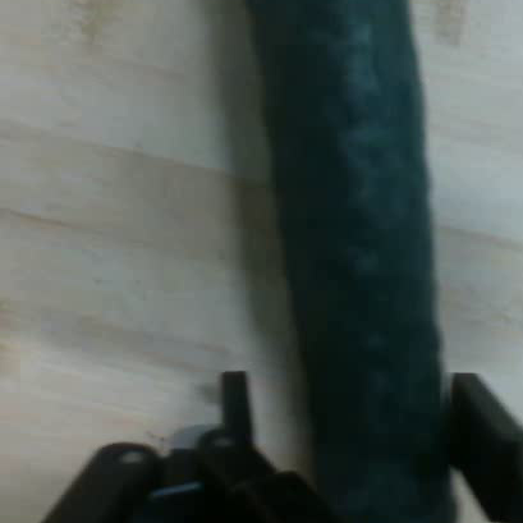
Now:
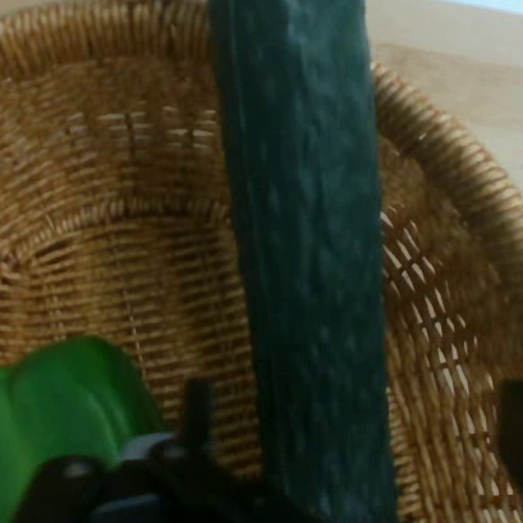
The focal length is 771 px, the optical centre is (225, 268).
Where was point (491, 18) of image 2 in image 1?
out of view
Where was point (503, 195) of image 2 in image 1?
out of view
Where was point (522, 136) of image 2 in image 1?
out of view
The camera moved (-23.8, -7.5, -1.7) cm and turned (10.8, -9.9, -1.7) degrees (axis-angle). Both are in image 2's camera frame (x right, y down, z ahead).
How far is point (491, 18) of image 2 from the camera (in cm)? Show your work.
Match in image 1: out of view, so can't triangulate
Depth ≈ 27.9 cm
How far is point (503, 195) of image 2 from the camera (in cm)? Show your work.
Match in image 1: out of view, so can't triangulate
Depth ≈ 19.6 cm
